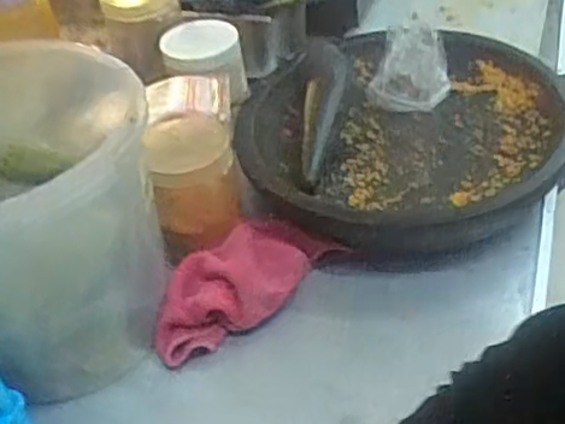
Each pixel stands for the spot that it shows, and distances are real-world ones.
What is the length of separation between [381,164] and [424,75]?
16.2cm

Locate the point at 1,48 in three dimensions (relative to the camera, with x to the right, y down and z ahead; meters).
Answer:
(-0.275, -0.161, 0.796)

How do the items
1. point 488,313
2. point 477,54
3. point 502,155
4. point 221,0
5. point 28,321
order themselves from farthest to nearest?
point 221,0
point 477,54
point 502,155
point 488,313
point 28,321

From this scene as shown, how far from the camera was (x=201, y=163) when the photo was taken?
75.7 cm

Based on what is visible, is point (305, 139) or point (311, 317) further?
point (305, 139)

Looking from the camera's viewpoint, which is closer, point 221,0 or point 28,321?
point 28,321

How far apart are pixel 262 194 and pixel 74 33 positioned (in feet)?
1.335

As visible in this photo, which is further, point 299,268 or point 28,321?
point 299,268

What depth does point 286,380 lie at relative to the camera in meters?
0.690

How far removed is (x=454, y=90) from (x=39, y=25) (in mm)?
478

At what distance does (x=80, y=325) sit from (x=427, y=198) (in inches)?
13.99

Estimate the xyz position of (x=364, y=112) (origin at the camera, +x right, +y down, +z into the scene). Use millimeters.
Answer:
(97, -117, 895)

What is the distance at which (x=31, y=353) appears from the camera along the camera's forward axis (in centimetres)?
66.6

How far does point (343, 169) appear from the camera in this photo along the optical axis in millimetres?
832

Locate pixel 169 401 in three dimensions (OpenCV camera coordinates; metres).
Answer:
(-0.098, 0.167, 0.681)

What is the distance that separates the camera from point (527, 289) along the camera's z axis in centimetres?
73.7

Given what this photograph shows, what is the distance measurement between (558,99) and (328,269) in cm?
35.0

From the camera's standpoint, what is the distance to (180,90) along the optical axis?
2.774 feet

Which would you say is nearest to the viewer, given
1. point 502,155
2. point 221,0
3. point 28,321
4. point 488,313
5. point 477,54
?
point 28,321

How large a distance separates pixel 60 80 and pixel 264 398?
0.391 metres

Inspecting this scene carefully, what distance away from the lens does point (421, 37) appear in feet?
3.079

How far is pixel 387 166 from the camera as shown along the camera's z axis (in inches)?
32.58

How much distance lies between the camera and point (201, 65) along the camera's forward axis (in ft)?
2.975
